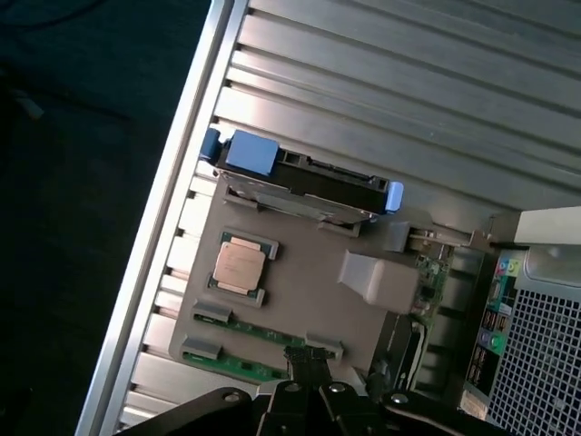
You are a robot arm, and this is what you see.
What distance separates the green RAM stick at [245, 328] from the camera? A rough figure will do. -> ~33 cm
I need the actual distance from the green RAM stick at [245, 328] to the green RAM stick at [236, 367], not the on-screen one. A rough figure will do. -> ~4 cm
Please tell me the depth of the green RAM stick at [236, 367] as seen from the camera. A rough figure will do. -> ~33 cm
